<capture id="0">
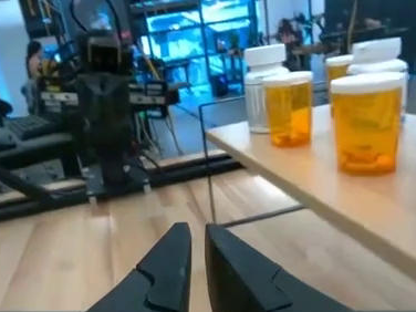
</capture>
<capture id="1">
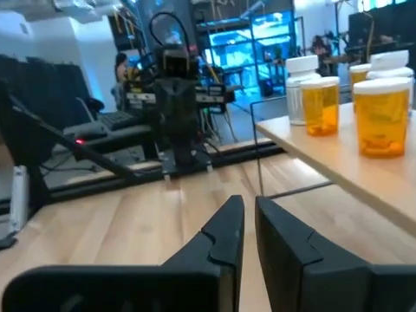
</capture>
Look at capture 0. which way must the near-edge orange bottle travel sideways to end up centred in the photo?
Left
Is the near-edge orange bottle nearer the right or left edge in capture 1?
Right
